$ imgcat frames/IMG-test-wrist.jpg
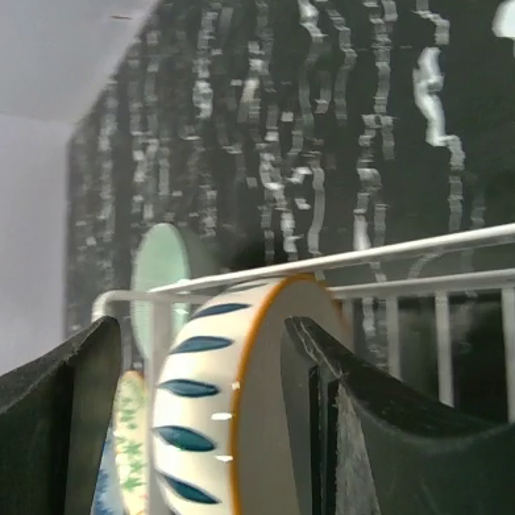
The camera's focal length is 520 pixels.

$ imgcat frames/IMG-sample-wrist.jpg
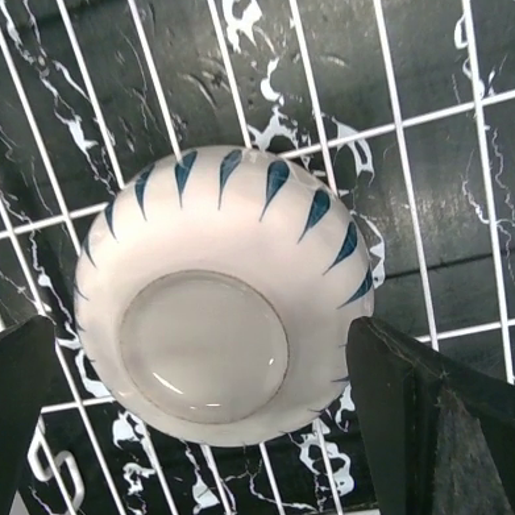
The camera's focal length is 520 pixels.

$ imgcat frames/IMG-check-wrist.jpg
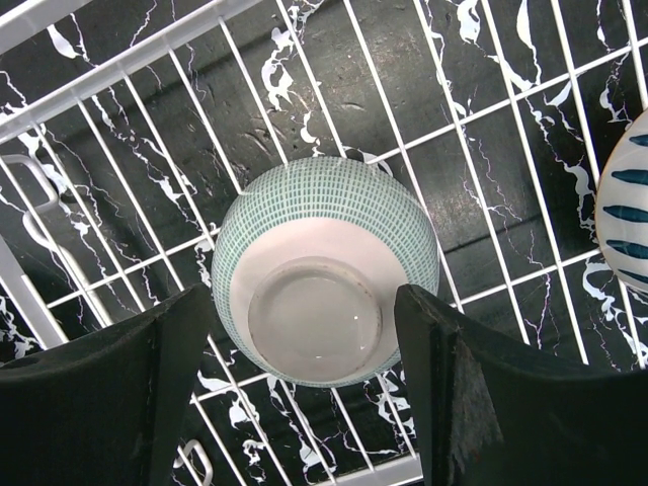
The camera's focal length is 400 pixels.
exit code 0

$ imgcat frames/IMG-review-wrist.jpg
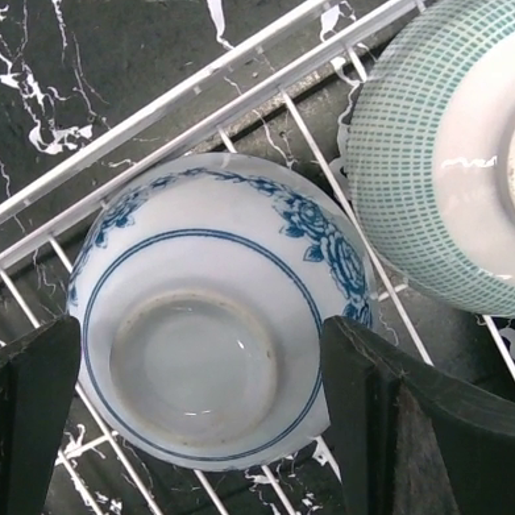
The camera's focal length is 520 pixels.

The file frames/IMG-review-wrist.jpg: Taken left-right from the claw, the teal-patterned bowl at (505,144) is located 8cm right.
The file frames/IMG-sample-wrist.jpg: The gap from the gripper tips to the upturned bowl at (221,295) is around 1cm.
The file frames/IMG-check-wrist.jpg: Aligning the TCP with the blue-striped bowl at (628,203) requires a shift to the right.
